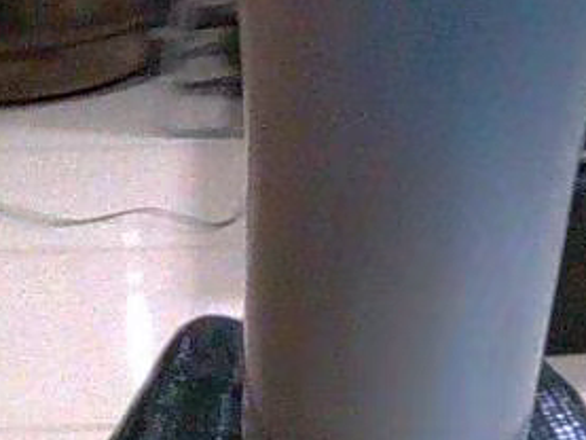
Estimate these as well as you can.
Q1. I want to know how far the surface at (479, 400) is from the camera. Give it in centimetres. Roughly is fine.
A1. 5

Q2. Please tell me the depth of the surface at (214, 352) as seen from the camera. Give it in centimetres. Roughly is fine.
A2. 7

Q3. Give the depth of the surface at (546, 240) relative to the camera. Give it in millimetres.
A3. 55

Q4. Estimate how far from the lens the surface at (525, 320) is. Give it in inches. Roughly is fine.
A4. 2

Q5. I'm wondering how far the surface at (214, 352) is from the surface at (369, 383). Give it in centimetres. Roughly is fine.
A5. 2

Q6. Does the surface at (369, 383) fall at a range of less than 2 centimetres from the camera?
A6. No

